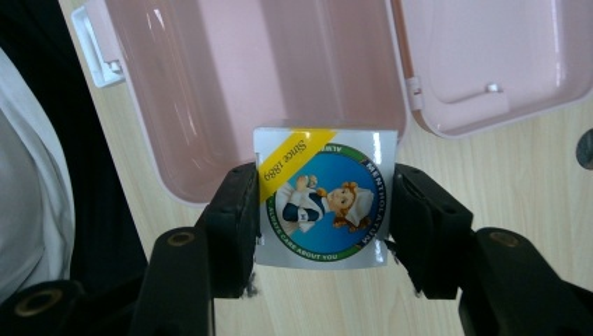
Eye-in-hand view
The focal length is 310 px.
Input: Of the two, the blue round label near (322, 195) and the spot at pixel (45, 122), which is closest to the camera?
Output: The blue round label near (322, 195).
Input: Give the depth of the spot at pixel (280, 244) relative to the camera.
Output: 9.7 cm.
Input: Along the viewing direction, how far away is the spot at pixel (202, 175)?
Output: 25.0 cm.
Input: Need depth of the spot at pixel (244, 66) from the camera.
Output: 29.0 cm.
